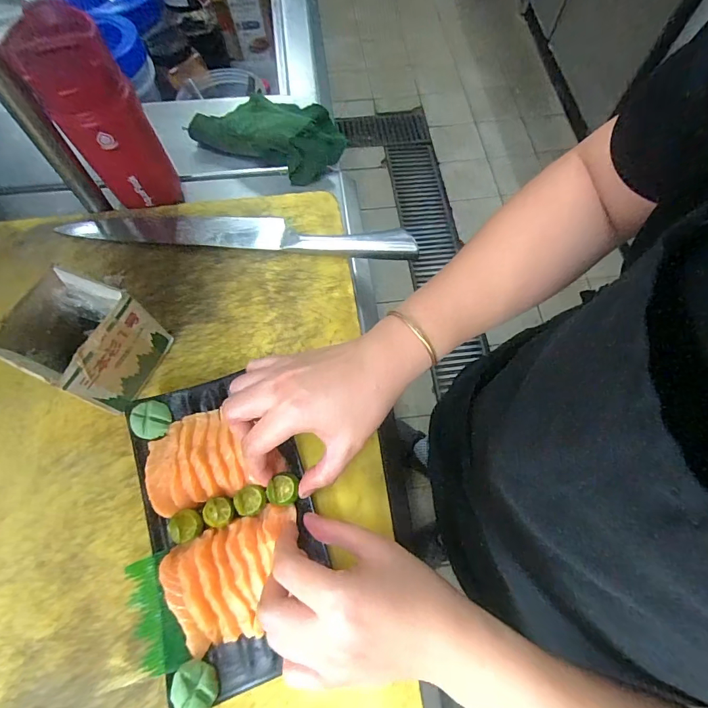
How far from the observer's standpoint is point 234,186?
0.489 meters

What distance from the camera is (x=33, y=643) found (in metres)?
0.295

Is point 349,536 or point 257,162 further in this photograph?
point 257,162

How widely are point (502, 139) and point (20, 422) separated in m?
1.777

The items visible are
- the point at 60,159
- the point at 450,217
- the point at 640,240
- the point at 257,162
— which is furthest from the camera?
the point at 450,217

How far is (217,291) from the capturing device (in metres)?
0.410

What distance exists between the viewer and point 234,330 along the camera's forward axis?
393 millimetres

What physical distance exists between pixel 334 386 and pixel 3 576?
0.293 m

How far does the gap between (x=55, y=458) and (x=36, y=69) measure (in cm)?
30.8

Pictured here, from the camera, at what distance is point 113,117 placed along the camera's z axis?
1.191 ft

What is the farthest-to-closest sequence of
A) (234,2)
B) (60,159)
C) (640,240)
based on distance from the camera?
1. (234,2)
2. (60,159)
3. (640,240)

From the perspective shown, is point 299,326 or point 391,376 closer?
point 391,376

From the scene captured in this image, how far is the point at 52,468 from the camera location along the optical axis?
34.2 centimetres

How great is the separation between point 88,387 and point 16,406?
116 mm

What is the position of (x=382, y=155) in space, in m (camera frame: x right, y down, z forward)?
(0.115, -0.803, 1.675)

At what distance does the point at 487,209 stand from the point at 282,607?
156.1 cm

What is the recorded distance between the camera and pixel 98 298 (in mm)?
324

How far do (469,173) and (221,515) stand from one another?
1.592 m

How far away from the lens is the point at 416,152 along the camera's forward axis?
1.711 metres

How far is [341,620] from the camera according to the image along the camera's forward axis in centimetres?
22.2

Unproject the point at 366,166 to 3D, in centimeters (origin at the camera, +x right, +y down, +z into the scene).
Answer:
(5.0, -73.6, 162.1)

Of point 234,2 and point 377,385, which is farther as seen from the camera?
point 234,2

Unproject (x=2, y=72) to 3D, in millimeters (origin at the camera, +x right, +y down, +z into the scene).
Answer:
(-274, -220, 321)
